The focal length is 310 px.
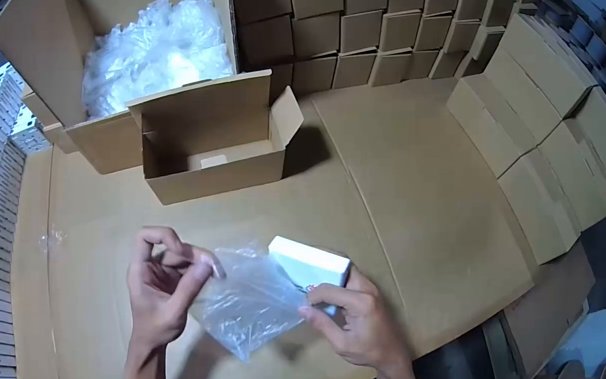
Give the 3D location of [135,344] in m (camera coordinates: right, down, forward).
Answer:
(-0.166, 0.160, 0.254)

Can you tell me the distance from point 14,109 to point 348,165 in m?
0.76

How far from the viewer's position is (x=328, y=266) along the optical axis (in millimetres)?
298

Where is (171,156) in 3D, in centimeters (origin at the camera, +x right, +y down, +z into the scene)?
(-23.8, -6.4, 52.5)

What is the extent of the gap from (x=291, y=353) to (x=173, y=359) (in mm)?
179

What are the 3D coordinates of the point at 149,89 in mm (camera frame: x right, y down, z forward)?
(-262, -183, 477)

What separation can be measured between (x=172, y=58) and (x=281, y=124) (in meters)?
0.24

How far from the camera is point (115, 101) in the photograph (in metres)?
0.48

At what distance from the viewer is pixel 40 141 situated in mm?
502

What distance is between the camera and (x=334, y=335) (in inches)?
11.44

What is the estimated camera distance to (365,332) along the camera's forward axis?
0.28m

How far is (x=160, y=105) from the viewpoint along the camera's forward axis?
41.2cm

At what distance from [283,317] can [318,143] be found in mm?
367

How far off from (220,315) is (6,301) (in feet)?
1.63

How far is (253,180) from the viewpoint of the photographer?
506mm

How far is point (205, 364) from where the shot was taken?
38.9 centimetres

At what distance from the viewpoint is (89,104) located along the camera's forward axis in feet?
1.50
